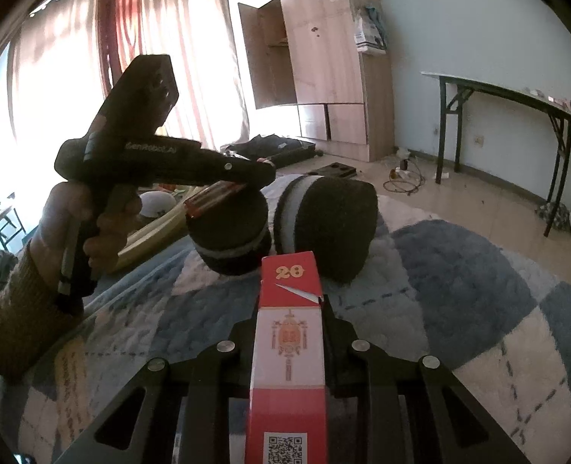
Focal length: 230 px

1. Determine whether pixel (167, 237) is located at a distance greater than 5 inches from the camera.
yes
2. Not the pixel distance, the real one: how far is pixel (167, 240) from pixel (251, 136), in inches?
96 inches
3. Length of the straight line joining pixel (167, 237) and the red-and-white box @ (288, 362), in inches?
11 inches
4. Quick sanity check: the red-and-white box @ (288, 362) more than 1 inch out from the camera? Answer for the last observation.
yes
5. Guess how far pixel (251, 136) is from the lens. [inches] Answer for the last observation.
98 inches
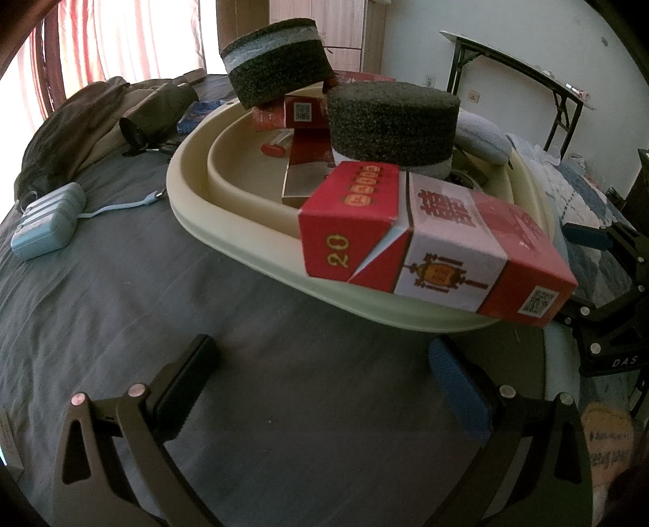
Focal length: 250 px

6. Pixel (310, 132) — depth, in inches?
6 inches
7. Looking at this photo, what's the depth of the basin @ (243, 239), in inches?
4 inches
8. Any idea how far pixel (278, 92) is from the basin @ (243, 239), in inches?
4 inches
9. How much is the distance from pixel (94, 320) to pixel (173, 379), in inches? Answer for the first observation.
9 inches
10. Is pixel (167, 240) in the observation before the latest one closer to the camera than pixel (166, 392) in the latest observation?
no
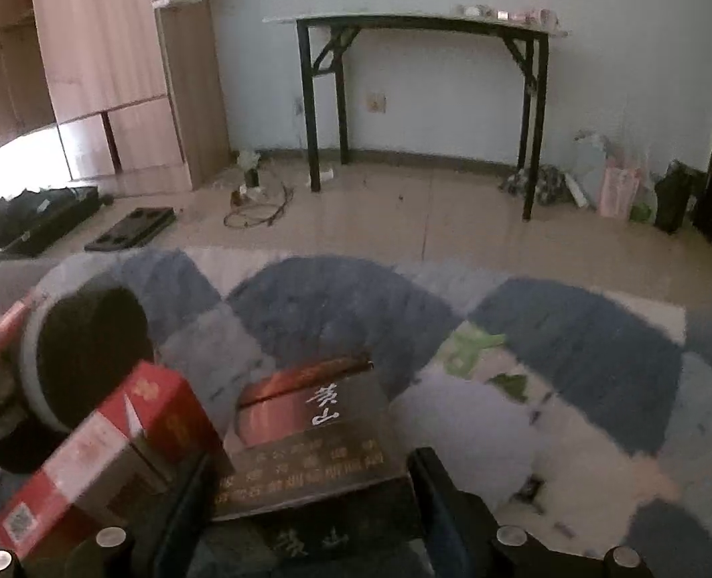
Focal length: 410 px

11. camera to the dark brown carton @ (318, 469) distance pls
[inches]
4 inches
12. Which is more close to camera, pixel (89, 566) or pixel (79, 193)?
pixel (89, 566)
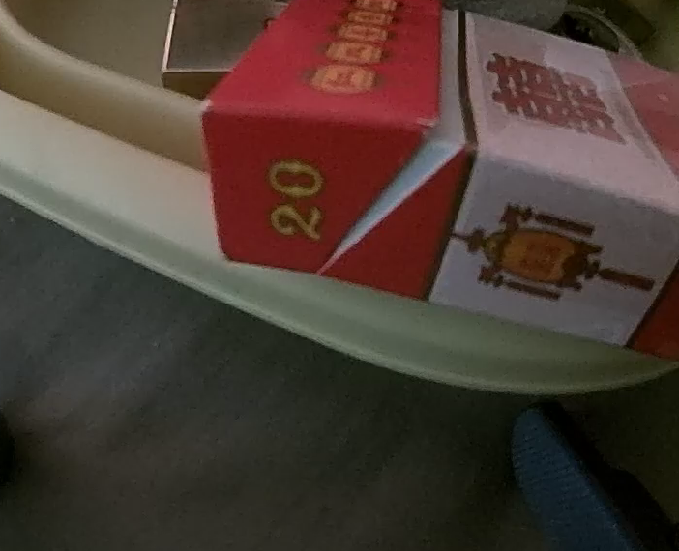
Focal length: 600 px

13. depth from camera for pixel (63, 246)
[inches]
5 inches
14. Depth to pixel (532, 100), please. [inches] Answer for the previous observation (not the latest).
70 inches
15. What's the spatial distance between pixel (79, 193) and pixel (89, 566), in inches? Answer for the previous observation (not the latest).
87 inches
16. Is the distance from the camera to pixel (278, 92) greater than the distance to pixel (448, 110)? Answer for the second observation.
yes
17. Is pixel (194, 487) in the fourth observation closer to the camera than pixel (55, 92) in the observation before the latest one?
yes
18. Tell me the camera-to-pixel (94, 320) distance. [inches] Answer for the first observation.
8 inches
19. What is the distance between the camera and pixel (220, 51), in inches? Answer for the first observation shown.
73 inches
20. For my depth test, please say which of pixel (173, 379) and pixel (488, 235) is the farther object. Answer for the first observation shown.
pixel (488, 235)
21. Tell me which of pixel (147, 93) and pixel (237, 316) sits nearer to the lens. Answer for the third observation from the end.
pixel (237, 316)
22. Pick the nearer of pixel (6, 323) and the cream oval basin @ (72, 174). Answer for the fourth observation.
the cream oval basin @ (72, 174)
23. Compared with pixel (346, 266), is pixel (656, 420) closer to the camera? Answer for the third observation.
yes
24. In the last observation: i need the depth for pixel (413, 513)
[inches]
4 inches
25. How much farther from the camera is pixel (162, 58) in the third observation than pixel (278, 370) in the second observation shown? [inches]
55 inches
